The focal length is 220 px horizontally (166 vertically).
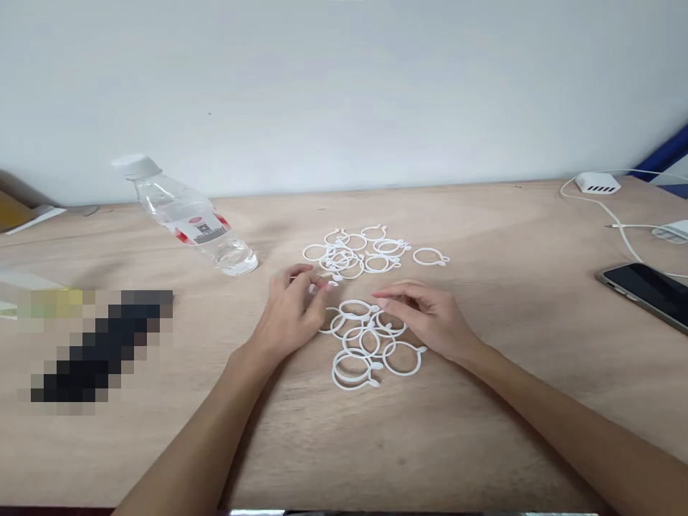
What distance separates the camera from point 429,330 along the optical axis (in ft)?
0.69

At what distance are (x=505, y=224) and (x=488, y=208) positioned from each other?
2.54 inches

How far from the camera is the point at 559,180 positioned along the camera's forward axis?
512 mm

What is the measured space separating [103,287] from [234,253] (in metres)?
0.25

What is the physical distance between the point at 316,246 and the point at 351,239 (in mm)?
64

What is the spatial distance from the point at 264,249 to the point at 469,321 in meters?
0.36

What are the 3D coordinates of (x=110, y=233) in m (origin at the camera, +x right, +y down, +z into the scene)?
(-0.504, -0.072, 0.490)

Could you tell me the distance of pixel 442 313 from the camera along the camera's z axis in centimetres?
22.1

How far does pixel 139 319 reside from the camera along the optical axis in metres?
0.33

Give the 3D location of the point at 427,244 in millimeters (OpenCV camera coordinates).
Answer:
(144, -31, 376)

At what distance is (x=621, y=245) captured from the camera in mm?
349

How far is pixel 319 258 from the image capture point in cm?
37.2

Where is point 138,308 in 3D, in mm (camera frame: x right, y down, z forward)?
(-295, 96, 327)

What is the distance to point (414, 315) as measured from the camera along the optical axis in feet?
0.72

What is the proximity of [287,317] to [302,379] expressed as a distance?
0.10 meters

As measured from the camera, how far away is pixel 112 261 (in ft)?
1.41

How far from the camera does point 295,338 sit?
0.23m
